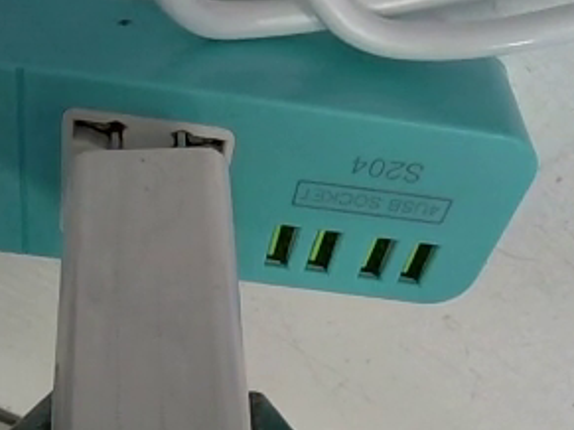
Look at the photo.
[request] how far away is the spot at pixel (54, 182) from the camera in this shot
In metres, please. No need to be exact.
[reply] Around 0.16 metres.
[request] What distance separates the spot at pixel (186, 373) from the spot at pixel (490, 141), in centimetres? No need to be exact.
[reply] Around 8 centimetres.
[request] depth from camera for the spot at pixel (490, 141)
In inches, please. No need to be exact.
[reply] Around 6 inches.
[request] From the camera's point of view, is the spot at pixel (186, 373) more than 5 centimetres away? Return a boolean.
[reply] True
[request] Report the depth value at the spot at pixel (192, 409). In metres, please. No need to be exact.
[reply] Around 0.10 metres.
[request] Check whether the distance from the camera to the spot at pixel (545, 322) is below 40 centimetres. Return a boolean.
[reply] True
